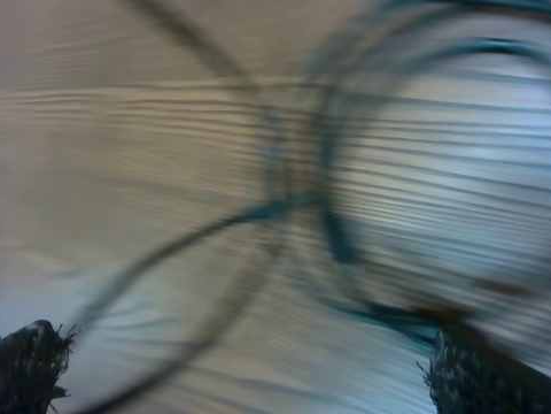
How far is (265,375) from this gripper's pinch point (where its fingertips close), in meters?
0.129

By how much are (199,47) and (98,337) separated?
234 mm

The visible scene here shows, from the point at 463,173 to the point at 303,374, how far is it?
0.126 m

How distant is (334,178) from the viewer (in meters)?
0.188

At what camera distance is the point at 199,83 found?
0.767 ft

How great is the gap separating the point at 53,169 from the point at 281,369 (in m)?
0.269

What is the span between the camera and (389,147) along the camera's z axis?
174 millimetres

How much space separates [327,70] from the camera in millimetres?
189

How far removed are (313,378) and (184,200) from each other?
0.430 ft

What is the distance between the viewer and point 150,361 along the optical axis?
258mm

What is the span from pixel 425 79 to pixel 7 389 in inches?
6.99

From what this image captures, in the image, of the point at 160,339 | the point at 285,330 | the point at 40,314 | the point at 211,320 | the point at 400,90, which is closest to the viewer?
the point at 400,90

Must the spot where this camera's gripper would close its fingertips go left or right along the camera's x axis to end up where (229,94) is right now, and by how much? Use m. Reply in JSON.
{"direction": "left", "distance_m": 0.022}

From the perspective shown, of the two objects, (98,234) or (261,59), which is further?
(98,234)

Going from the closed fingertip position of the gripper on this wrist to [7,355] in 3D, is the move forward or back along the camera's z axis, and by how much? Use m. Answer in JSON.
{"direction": "back", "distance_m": 0.025}

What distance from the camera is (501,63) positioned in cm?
15.2

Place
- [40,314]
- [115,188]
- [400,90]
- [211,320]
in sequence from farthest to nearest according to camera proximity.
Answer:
[40,314] → [115,188] → [211,320] → [400,90]

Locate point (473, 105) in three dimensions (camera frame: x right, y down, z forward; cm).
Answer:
(8.1, -4.2, 15.7)

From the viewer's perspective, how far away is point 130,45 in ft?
0.883

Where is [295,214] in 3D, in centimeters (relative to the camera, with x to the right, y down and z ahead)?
(1.0, 0.4, 19.9)

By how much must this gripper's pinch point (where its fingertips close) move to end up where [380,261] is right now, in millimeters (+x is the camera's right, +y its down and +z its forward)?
(55, -9, 82)

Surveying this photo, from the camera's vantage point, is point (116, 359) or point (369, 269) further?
point (116, 359)

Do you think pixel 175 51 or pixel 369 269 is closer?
pixel 369 269

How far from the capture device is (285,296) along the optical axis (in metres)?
0.202

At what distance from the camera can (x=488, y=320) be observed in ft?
0.507

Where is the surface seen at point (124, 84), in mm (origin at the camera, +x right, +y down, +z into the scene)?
(-114, -92, 272)

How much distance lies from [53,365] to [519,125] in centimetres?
17.4
